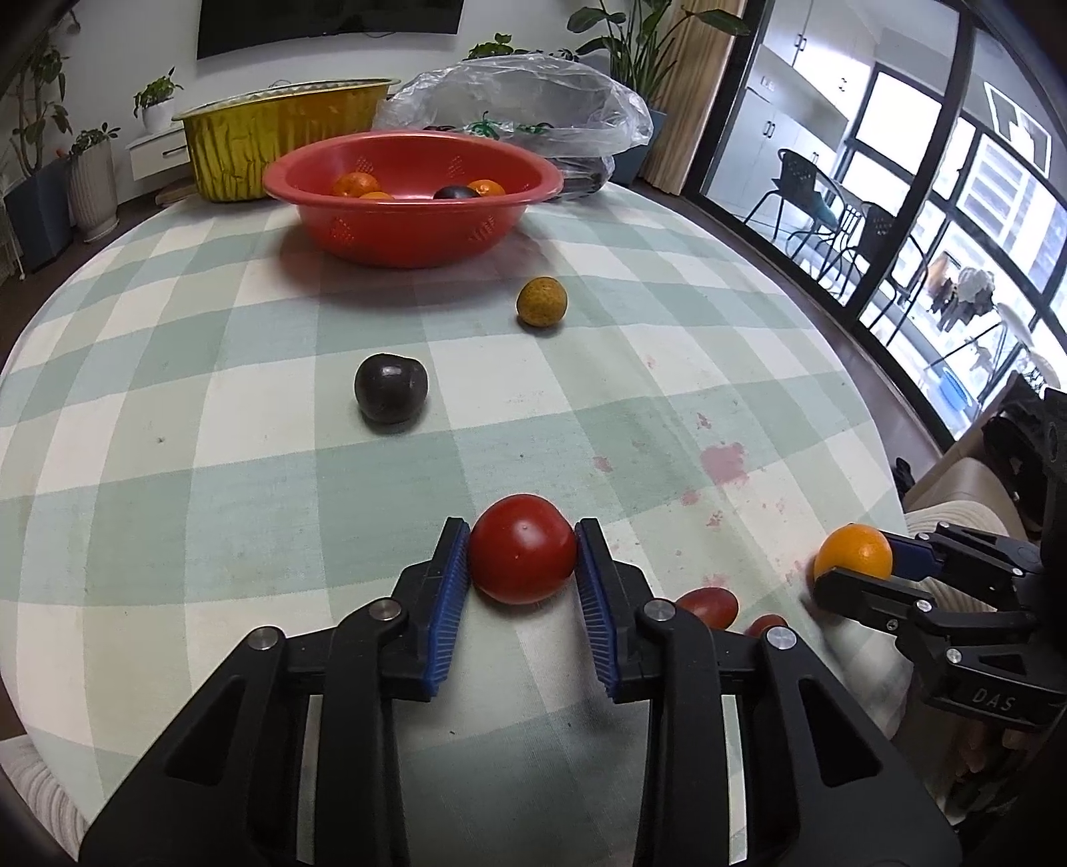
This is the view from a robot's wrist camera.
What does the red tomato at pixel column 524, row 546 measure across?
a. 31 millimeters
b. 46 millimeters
a
